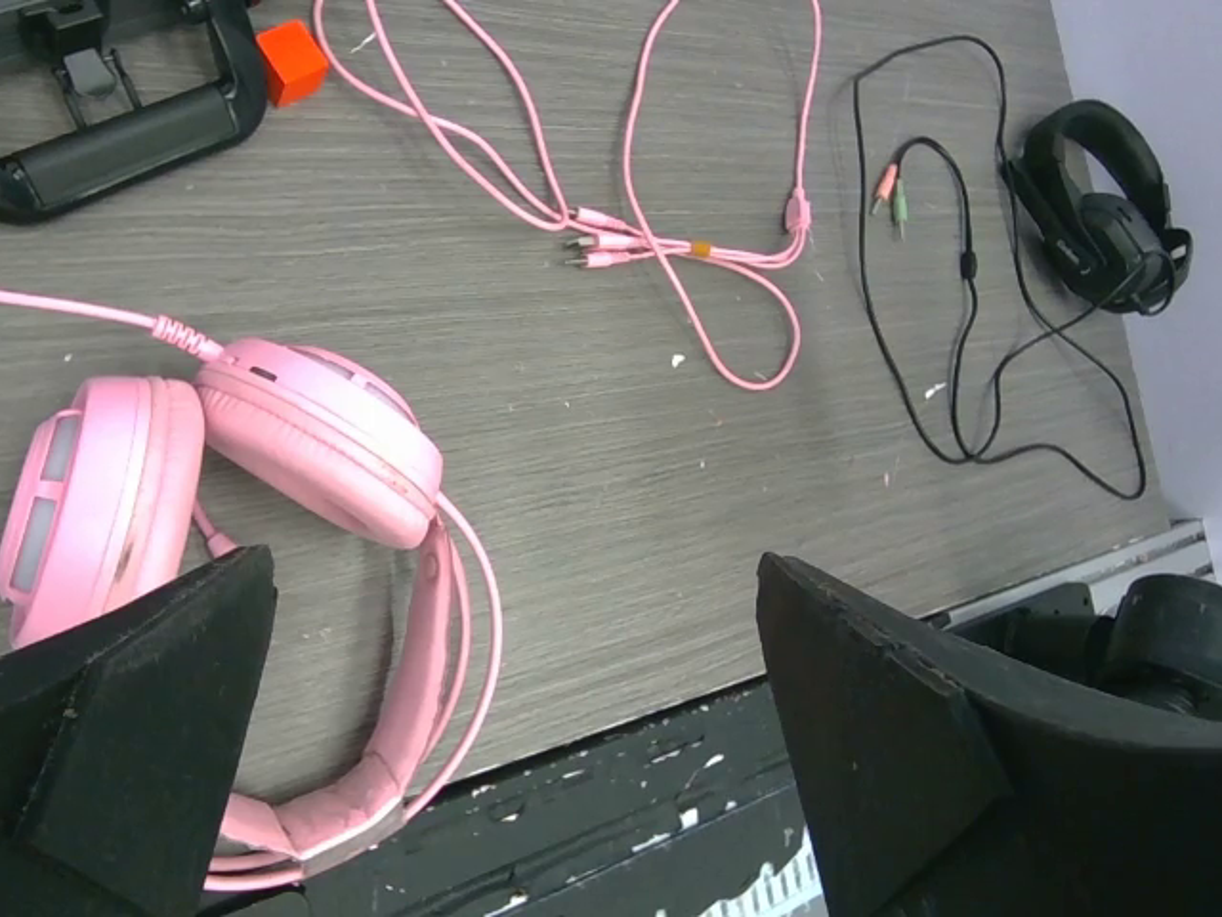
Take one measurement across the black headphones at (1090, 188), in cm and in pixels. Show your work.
True size ~ 18.4 cm
Opposite edges: (1052, 113), (1155, 313)
Size in pixels = sqrt((1155 - 1052)**2 + (313 - 113)**2) = 225 px
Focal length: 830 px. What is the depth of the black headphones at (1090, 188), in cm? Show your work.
Depth = focal length * true size / size in pixels = 830 * 18.4 / 225 = 67.9 cm
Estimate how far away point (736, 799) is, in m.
0.47
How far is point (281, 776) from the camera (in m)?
0.36
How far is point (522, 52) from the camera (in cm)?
46.4
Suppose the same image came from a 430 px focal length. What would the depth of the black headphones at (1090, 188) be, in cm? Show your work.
Depth = focal length * true size / size in pixels = 430 * 18.4 / 225 = 35.2 cm
